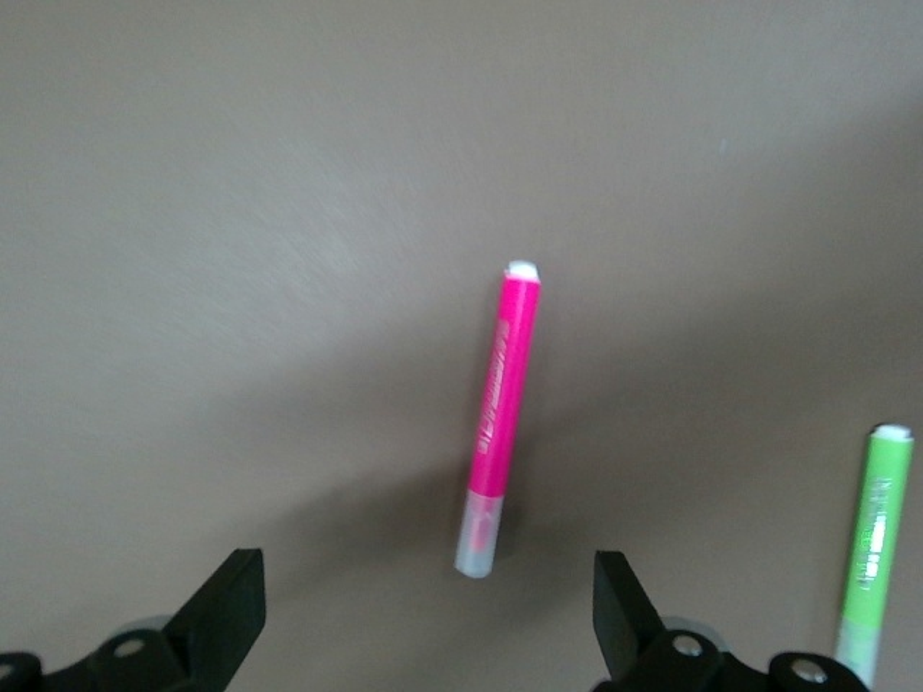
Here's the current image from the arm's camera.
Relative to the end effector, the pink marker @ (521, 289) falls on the right.
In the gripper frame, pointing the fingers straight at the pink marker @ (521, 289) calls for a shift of 0.032 m to the right and 0.082 m up.
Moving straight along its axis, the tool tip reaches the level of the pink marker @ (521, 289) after 0.066 m.
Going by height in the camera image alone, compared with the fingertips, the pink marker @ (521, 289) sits higher.
